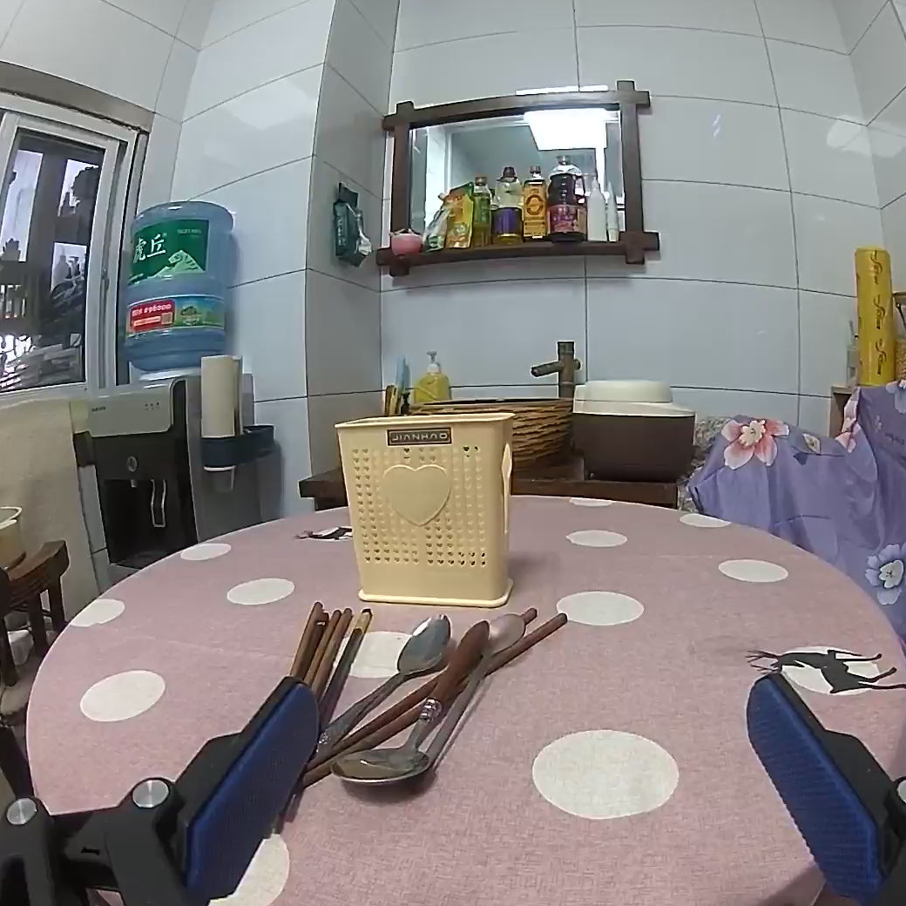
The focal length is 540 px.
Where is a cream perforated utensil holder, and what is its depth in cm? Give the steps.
Position in the image: (426, 481)
Endpoints: (424, 415), (424, 603)
Size in the image = 603 - 415 = 188 px
True size ~ 15.8 cm
Distance from the camera = focal length * true size / size in the image = 540 * 15.8 / 188 = 45.4 cm
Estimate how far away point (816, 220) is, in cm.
117.0
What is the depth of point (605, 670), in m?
0.34
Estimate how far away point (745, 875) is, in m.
0.17
